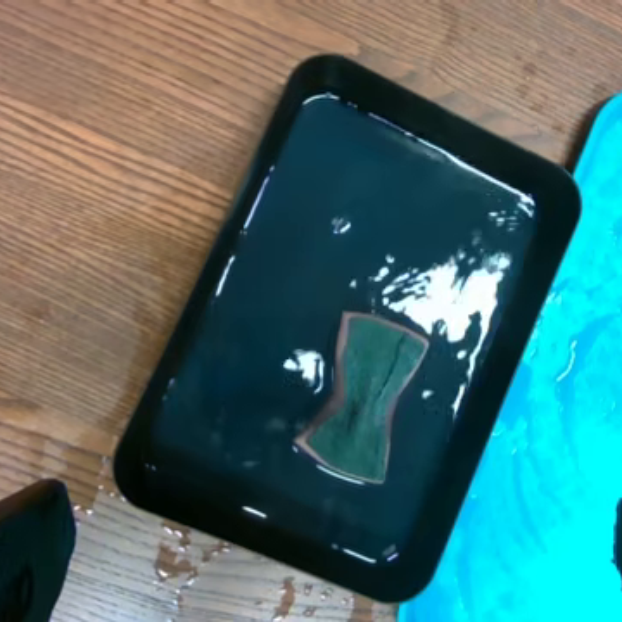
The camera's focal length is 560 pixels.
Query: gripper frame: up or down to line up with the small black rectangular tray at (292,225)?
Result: down
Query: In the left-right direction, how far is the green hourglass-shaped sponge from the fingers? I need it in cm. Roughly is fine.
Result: right: 1
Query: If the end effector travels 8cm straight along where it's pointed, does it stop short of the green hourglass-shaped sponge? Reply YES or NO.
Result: YES.
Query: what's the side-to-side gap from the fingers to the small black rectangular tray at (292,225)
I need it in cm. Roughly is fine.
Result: left: 3
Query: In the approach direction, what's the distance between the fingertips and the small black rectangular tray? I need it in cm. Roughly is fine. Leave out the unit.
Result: 26
